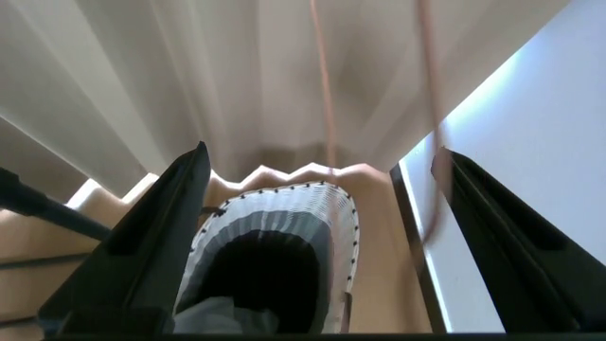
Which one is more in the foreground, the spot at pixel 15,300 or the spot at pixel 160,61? the spot at pixel 160,61
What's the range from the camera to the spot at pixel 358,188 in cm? 113.2 centimetres
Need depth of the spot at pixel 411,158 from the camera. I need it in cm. 101.1 centimetres
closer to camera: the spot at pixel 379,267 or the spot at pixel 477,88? the spot at pixel 477,88
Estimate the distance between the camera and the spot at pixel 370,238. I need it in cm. 107.2 centimetres
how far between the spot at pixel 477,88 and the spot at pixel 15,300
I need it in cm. 131.2 centimetres
